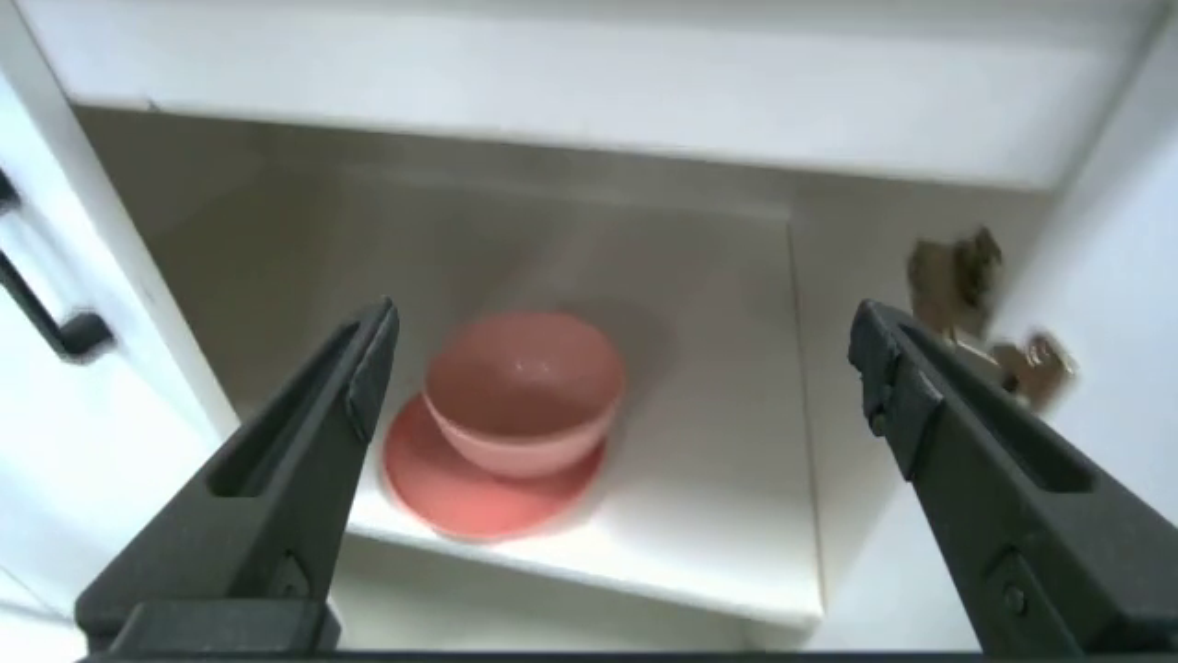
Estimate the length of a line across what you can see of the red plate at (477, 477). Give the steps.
True size ≈ 14.0 cm
Edge pixels: (384, 452), (574, 504)
Size in pixels = √((574 - 384)² + (504 - 452)²) = 197 px
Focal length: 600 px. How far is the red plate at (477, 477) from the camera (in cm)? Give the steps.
Distance = focal length × true size / size in pixels = 600 × 14.0 / 197 = 42.6 cm
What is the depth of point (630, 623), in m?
0.603
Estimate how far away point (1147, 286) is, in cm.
14.8
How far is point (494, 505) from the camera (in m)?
0.400
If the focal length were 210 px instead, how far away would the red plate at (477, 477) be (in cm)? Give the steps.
Distance = focal length × true size / size in pixels = 210 × 14.0 / 197 = 14.9 cm
